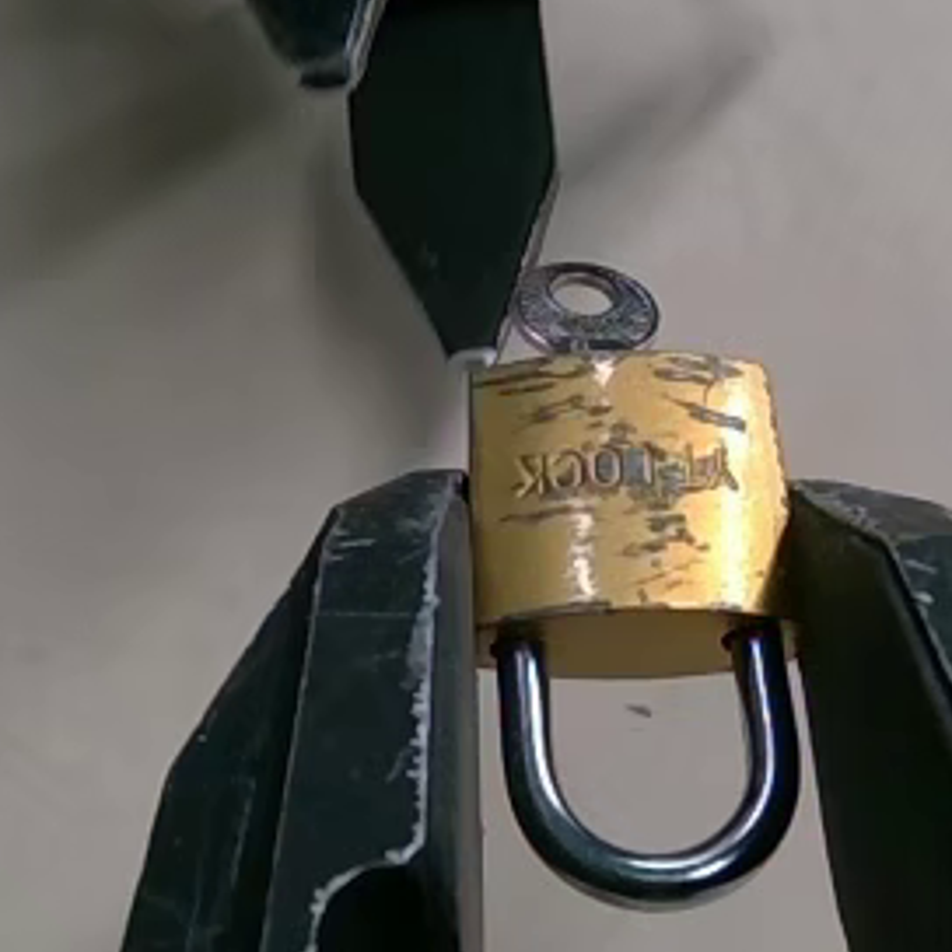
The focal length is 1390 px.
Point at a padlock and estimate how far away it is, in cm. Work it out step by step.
Location: (628, 481)
Edge pixels: (622, 356), (645, 905)
Span in the image = √((645 - 622)² + (905 - 356)²) = 549 px
Real span ≈ 3.8 cm
Depth = focal length × real span / span in the image = 1390 × 3.8 / 549 = 9.6 cm
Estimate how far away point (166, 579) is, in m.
0.167
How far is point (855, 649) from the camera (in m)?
0.084
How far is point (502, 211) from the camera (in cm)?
18.2
